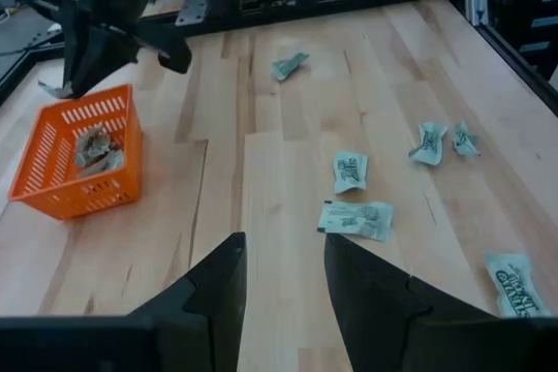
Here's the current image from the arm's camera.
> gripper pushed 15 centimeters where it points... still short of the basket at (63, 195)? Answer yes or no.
Yes
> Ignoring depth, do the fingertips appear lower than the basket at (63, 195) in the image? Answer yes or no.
Yes.
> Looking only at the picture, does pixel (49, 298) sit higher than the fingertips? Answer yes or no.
No.
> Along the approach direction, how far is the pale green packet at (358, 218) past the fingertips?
Approx. 16.0 centimeters.
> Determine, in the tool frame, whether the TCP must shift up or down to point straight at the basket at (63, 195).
Down.
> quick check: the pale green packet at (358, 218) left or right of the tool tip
Right!
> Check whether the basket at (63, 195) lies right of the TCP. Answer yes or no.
No
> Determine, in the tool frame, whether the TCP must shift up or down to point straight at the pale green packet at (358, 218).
Down.
